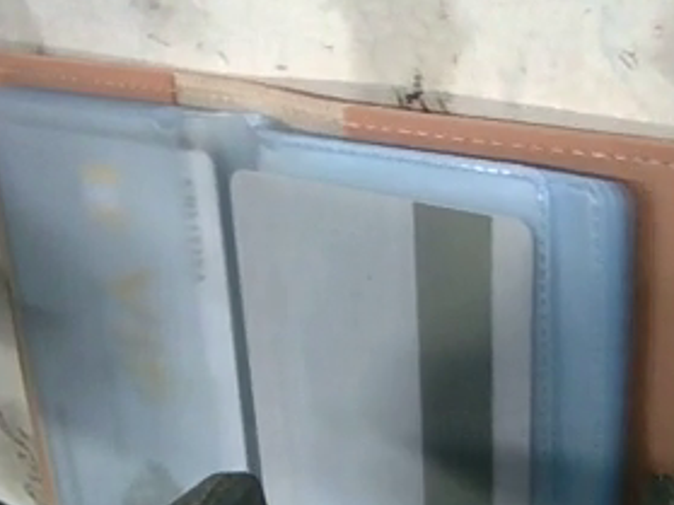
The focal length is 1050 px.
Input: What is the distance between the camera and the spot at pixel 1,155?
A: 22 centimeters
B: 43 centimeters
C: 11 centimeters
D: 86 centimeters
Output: A: 22 centimeters
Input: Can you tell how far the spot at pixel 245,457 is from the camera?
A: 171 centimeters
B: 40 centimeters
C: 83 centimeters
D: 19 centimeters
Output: D: 19 centimeters
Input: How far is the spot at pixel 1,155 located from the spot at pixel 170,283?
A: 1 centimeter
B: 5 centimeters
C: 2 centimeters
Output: B: 5 centimeters
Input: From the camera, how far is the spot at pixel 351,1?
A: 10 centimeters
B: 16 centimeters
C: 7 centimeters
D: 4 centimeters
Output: B: 16 centimeters
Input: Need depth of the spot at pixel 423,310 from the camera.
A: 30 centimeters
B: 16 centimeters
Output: B: 16 centimeters
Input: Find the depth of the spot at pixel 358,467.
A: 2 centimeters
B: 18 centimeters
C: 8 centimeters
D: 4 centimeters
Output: B: 18 centimeters
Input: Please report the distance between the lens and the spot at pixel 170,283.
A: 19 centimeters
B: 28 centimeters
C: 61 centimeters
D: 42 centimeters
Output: A: 19 centimeters
